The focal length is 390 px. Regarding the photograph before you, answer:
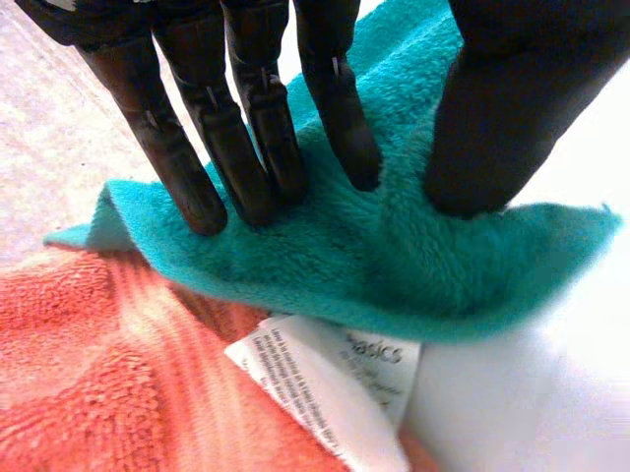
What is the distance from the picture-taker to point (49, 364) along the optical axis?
13.5cm

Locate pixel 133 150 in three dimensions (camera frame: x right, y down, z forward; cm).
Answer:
(-24.9, -12.1, 52.4)

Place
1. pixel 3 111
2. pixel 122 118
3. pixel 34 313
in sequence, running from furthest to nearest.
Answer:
pixel 122 118 → pixel 3 111 → pixel 34 313

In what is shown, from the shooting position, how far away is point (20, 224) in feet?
1.500

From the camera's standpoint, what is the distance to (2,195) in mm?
445

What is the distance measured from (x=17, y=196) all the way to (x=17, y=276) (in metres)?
0.389

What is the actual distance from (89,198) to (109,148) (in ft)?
0.231

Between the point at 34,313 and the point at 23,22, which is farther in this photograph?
the point at 23,22

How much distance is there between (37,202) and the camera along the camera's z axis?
1.529 feet

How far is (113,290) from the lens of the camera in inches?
6.68

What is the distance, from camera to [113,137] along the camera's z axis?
509mm

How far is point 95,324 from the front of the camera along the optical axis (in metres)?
0.158

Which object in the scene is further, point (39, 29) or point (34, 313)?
point (39, 29)

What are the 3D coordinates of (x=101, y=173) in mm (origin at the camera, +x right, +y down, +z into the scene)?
(-281, -87, 504)

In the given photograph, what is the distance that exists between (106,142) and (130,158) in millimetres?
34

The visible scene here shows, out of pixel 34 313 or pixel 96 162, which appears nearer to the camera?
pixel 34 313

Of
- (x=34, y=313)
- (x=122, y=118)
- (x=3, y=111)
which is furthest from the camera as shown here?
(x=122, y=118)

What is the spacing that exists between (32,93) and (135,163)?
13.4 centimetres

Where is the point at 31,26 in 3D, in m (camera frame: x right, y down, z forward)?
(-0.333, -0.251, 0.451)

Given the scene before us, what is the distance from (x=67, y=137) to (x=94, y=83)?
0.079 meters

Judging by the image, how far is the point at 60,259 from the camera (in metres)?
0.166

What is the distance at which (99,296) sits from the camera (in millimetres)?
166

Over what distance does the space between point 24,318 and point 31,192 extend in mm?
398
